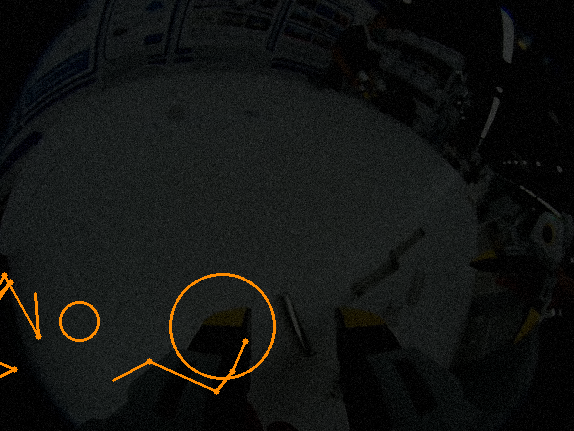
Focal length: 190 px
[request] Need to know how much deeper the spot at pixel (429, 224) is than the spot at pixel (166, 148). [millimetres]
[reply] about 95 millimeters
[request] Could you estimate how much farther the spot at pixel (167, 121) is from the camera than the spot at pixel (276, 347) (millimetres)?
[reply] about 148 millimeters
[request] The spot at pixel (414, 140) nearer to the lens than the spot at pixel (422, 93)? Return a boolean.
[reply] true
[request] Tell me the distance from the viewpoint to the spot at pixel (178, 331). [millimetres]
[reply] about 110 millimeters
